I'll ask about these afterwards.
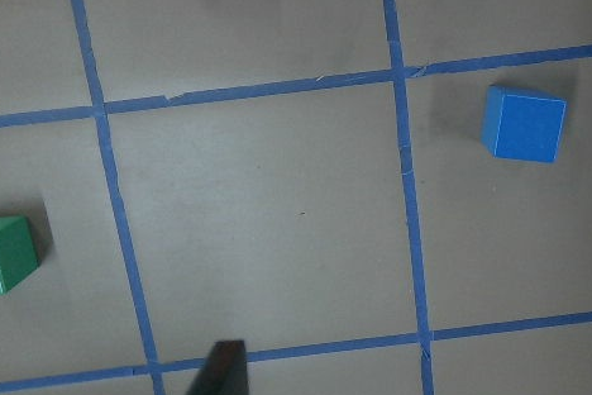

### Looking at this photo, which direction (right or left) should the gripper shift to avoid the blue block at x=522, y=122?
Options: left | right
left

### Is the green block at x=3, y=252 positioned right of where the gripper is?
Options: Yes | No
No

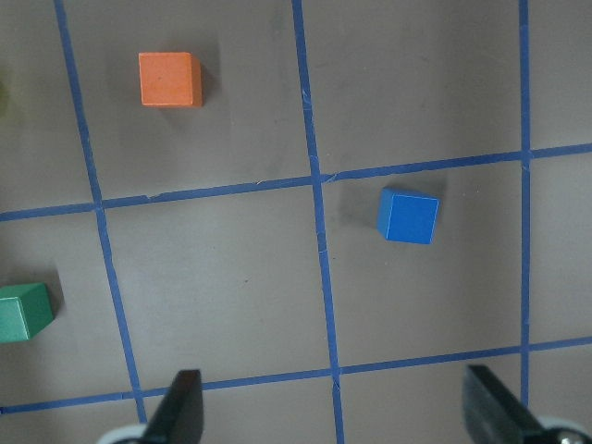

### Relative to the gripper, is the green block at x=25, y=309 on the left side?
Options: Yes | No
Yes

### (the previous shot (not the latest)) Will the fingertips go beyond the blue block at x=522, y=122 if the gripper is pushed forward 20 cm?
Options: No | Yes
No

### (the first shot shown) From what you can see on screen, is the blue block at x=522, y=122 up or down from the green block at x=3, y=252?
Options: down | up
up

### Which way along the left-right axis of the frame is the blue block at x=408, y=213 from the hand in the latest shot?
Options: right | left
right

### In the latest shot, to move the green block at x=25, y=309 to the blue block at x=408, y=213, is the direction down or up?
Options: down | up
up

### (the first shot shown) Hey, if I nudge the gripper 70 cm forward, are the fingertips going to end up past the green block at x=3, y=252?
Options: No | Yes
Yes

